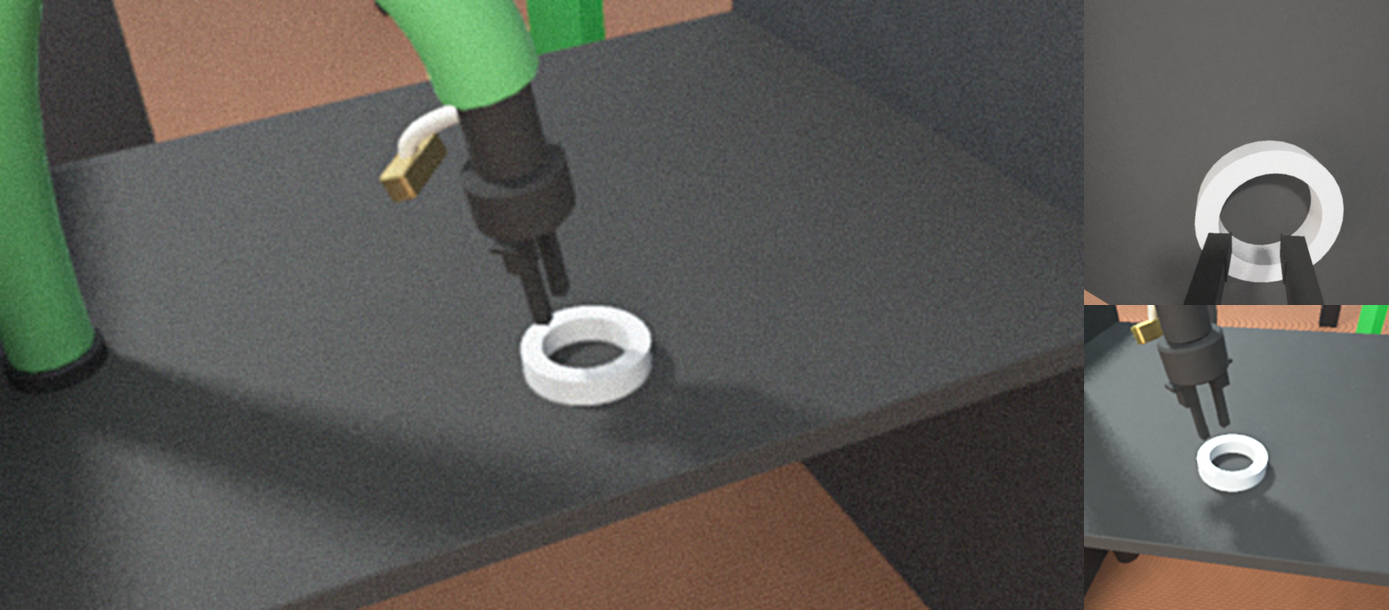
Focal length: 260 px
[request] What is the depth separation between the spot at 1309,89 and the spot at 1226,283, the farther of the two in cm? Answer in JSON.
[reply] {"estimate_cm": 4.8}
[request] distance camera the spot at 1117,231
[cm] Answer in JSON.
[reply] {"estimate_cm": 20.8}
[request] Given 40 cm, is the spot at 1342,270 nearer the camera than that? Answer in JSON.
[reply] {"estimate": true}
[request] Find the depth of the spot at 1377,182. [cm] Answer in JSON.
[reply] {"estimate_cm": 21.3}
